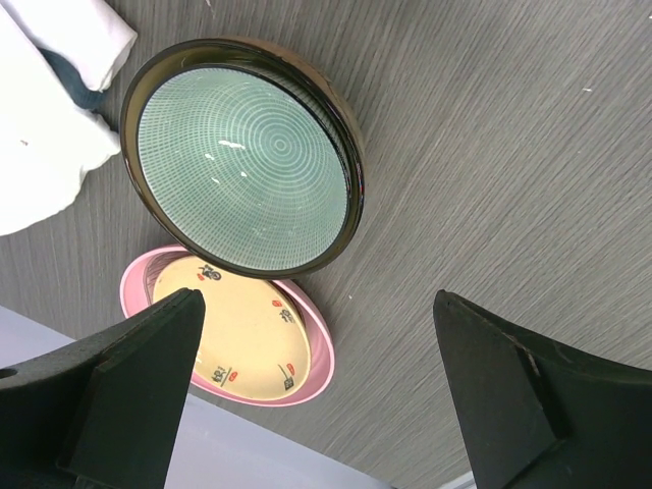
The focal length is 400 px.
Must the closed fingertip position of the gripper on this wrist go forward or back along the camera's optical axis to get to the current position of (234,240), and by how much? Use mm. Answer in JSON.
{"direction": "forward", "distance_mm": 87}

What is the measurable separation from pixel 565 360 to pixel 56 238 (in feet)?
1.375

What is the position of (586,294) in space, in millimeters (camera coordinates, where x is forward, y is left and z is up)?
(264, -173, -32)

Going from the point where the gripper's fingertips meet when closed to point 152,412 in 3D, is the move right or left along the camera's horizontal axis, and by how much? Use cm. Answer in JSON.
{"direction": "left", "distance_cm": 4.2}

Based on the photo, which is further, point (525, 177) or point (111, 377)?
point (525, 177)

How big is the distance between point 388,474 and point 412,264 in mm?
331

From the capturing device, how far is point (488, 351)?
10.1cm

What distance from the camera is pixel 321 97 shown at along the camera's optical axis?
16.6 cm

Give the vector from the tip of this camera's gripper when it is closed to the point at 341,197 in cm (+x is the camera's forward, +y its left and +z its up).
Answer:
(4.4, -1.1, 4.2)

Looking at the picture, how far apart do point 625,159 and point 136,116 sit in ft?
0.823

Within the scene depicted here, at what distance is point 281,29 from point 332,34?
0.093ft

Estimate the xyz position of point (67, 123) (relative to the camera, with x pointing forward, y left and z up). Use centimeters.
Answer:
(26.1, 17.1, 8.1)

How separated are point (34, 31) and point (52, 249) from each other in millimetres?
218

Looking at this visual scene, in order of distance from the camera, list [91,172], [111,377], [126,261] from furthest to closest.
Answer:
1. [126,261]
2. [91,172]
3. [111,377]

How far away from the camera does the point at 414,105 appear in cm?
22.1

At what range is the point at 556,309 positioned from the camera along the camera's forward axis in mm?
277

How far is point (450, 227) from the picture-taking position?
10.24 inches

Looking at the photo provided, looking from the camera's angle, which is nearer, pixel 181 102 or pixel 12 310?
pixel 181 102

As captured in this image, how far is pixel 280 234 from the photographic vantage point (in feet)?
0.776

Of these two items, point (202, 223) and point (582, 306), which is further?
point (582, 306)

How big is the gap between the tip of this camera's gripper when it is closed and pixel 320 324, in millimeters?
160

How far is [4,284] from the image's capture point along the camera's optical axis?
44.2cm

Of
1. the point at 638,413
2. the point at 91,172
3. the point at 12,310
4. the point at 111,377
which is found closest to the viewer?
the point at 638,413

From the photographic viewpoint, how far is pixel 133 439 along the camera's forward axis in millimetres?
93

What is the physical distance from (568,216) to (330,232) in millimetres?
146

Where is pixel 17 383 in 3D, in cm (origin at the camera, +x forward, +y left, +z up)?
(6.2, 4.8, -2.1)

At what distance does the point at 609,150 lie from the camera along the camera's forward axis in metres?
0.209
